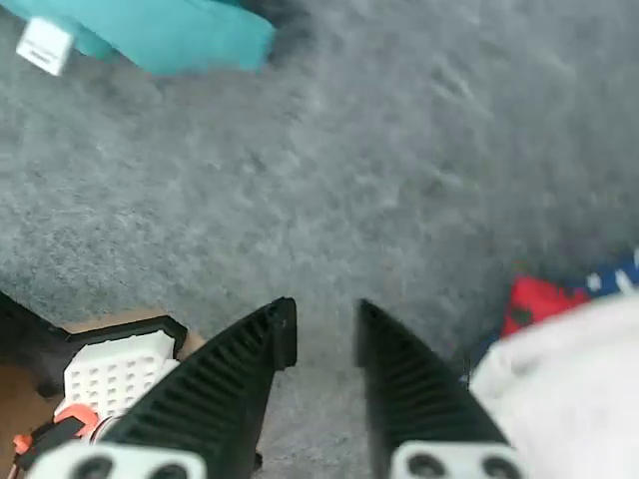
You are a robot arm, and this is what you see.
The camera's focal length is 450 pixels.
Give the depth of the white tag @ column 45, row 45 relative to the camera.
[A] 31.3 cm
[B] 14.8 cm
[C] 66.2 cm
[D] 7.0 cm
[B]
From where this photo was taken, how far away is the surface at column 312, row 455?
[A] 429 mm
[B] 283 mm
[B]
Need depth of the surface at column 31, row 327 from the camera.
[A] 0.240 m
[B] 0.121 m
[A]
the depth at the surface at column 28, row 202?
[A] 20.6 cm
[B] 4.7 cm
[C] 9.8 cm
[A]
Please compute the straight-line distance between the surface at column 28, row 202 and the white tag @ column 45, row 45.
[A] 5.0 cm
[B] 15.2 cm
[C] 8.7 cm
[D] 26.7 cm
[C]
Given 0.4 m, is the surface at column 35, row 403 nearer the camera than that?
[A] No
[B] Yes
[B]
